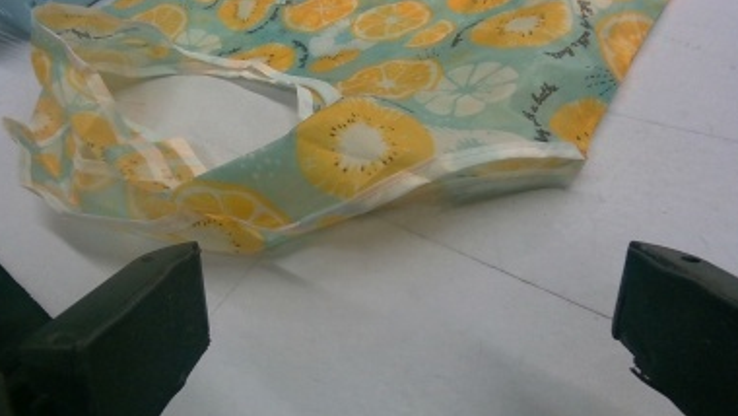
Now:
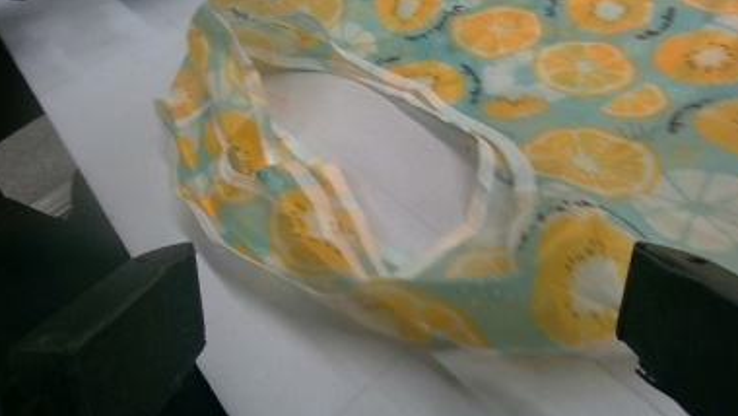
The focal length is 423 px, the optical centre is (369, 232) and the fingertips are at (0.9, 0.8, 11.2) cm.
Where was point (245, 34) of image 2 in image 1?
[95, 52]
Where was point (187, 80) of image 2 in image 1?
[47, 106]
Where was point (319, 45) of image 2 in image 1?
[170, 54]
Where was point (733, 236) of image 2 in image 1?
[486, 100]
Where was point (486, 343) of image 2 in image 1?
[287, 218]
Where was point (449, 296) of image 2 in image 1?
[234, 176]
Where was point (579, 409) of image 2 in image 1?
[395, 269]
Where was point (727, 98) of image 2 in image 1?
[495, 14]
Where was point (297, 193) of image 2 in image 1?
[132, 154]
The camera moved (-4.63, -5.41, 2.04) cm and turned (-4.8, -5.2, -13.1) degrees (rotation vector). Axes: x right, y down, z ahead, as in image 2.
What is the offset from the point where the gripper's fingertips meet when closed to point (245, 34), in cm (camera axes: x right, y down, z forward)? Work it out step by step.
Same point in image 1: (95, 52)
Lens distortion: small
Corrected for the turn = (95, 52) rotated by (4.8, 5.2, 13.1) degrees = (186, -35)
Shift in y = -35 − 34 = -69 px
Pixels from centre = -35 − 232 = -267 px
Depth = (focal length × move down − pixels from centre × move ahead) / shift = (423 × (-5.41) − (-267) × 2.04) / (-69) = (-2288.43 − (-544.68)) / (-69) = -1743.75 / (-69) = 25.3 cm
Right of the camera = (x − centre x) × depth / focal length = (245 − 369) × 25.3 / 423 = -7.4 cm
Down from the camera = (y − centre y) × depth / focal length = (34 − 232) × 25.3 / 423 = -11.8 cm
From the fingertips = (right, down, depth) − fingertips = (-7.4, -11.8, 25.3) − (0.9, 0.8, 11.2) = (-8.3, -12.6, 14.1) cm
Between the fingers? no
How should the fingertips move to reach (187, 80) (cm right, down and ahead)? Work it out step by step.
Same point in image 1: (47, 106)
Lens distortion: small
Corrected for the turn = (47, 106) rotated by (4.8, 5.2, 13.1) degrees = (133, 11)
Shift in y = 11 − 80 = -69 px
Pixels from centre = 11 − 232 = -221 px
Depth = (focal length × move down − pixels from centre × move ahead) / shift = (423 × (-5.41) − (-221) × 2.04) / (-69) = (-2288.43 − (-450.84)) / (-69) = -1837.59 / (-69) = 26.6 cm
Right of the camera = (x − centre x) × depth / focal length = (187 − 369) × 26.6 / 423 = -11.4 cm
Down from the camera = (y − centre y) × depth / focal length = (80 − 232) × 26.6 / 423 = -9.6 cm
From the fingertips = (right, down, depth) − fingertips = (-11.4, -9.6, 26.6) − (0.9, 0.8, 11.2) = (-12.3, -10.4, 15.4) cm
Between the fingers? no
